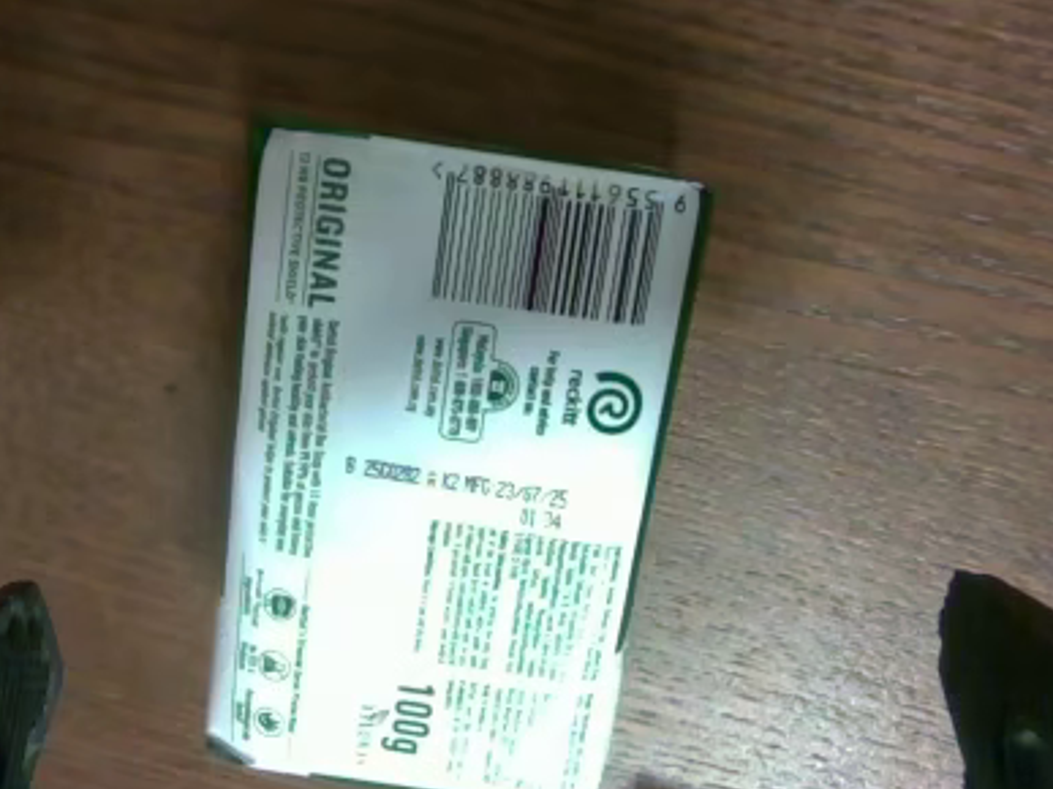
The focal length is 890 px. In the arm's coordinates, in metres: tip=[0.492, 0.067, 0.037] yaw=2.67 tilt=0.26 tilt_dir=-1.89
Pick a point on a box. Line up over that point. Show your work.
Box: pixel (472, 284)
Spot straight below the gripper: (478, 561)
Gap right in the image ≈ -0.001 m
Gap up in the image ≈ 0.035 m
Image right, in the arm's axes = (cos(yaw), sin(yaw)) = (cos(2.67), sin(2.67)) = (-0.891, 0.454)
Image up, in the arm's axes = (-sin(yaw), cos(yaw)) = (-0.454, -0.891)
Move = gap right × image right + gap up × image up = -0.001 × (-0.891, 0.454) + 0.035 × (-0.454, -0.891) = (-0.015, -0.032) m
New position = tip + move = (0.492, 0.067) + (-0.015, -0.032) = (0.477, 0.035) m
Length of the move = √((-0.015)² + (-0.032)²) = 0.035 m
Lined up already (within 0.02 m)? 0.035 ≥ 0.02, so no
